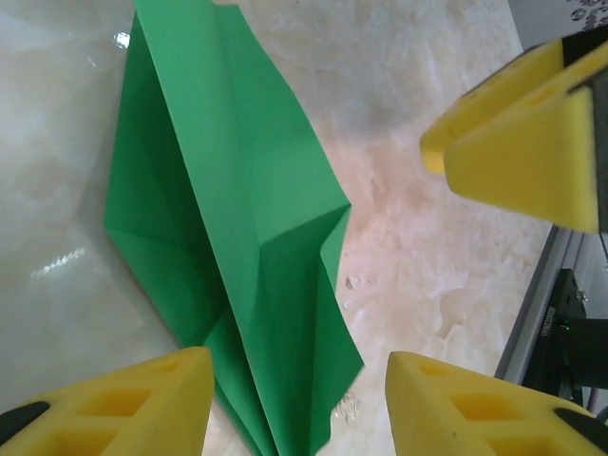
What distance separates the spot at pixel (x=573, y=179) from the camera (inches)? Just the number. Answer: 3.3
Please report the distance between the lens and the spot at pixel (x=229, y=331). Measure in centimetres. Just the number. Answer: 13.4
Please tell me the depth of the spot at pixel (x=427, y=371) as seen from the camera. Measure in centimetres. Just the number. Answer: 7.9
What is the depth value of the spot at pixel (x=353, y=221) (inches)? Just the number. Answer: 7.6
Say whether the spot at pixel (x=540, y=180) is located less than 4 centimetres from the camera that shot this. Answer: no
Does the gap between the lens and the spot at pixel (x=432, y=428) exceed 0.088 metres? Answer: no
